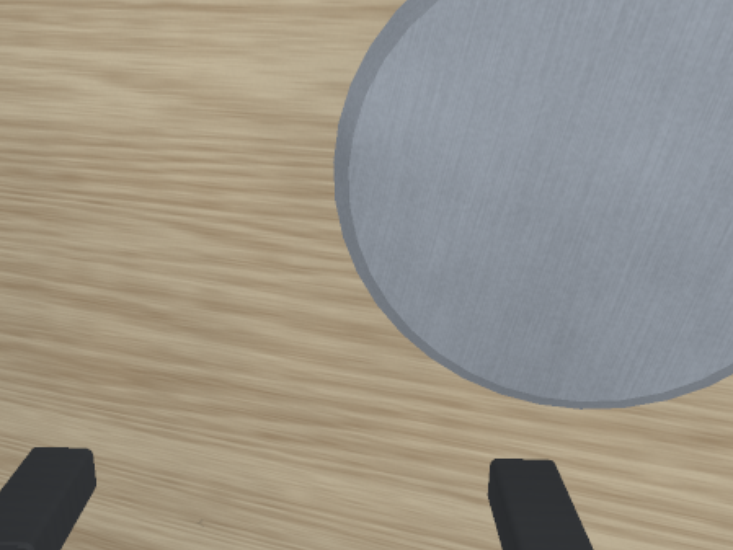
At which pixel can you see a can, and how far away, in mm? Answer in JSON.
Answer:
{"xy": [599, 162], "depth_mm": 110}

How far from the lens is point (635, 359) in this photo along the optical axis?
4.75 inches

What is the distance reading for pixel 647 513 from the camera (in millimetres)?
171

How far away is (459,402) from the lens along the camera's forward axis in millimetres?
173

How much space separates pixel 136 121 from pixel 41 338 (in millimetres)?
77

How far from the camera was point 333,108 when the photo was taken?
6.02 inches

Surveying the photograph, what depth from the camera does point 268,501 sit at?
200 mm

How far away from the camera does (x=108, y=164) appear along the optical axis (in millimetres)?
172

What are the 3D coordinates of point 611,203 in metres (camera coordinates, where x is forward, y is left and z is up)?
(0.112, -0.040, 0.012)

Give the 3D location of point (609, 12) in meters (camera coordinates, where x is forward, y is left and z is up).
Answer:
(0.102, -0.036, 0.039)

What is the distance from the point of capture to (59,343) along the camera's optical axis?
19.8 centimetres

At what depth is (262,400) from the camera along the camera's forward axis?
18.7 centimetres
